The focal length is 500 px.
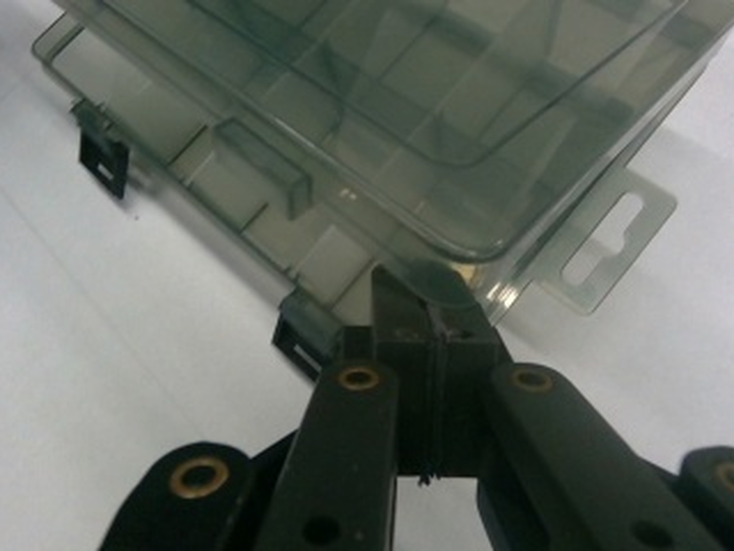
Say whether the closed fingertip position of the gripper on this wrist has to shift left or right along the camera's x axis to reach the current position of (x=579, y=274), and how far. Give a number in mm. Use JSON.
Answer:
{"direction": "right", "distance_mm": 49}

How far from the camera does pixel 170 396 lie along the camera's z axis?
0.183 meters

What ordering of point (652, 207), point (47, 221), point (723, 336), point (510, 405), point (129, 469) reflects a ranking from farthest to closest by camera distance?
1. point (47, 221)
2. point (129, 469)
3. point (723, 336)
4. point (652, 207)
5. point (510, 405)

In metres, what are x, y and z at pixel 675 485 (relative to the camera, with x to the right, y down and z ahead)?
(0.038, 0.026, 0.060)

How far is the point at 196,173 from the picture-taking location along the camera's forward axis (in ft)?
0.520

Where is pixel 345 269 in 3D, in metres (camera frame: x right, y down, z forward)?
(-0.005, -0.001, 0.126)

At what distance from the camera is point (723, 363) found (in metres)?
0.152

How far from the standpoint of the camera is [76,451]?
7.25 inches

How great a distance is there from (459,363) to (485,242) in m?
0.034

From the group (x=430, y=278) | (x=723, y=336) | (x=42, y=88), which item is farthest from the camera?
(x=42, y=88)

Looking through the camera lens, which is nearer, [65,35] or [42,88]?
[65,35]

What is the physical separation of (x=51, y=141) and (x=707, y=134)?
0.272m

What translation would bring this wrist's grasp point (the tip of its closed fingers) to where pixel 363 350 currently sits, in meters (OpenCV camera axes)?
(-0.010, 0.007, -0.026)

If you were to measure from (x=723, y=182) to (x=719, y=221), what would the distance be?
0.015 m

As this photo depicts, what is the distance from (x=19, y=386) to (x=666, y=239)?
0.246 metres

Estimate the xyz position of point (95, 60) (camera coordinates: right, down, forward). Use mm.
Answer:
(-101, -80, 184)

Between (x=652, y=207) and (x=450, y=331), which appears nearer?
(x=450, y=331)

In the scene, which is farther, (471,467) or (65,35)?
(65,35)

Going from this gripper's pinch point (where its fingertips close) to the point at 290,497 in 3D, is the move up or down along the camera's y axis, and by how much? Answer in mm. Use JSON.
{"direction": "down", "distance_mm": 17}

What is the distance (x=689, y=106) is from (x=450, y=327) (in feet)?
0.508

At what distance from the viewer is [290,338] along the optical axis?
0.164m

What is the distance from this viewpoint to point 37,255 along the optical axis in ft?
0.697

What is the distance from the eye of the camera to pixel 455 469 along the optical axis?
0.080 m

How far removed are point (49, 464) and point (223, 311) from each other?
86 mm

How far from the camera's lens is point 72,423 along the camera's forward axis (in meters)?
0.187

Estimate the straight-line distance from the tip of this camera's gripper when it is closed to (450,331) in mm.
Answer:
31

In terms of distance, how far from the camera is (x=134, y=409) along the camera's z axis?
184 mm
